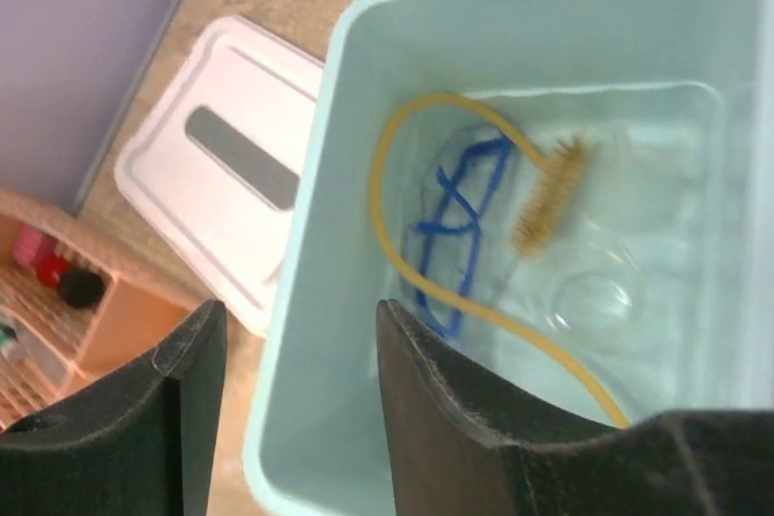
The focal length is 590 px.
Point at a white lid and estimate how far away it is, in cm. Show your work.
Position in the image: (210, 162)
Opposite edges: (187, 264), (244, 19)
Size in the image = sqrt((244 - 187)**2 + (264 - 19)**2) = 252 px
True size ~ 24.6 cm
Depth = focal length * true size / size in the image = 590 * 24.6 / 252 = 57.6 cm
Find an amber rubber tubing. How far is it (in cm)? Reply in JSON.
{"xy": [441, 97], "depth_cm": 39.2}
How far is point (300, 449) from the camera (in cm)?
31.7
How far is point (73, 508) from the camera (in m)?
0.05
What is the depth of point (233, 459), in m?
0.47
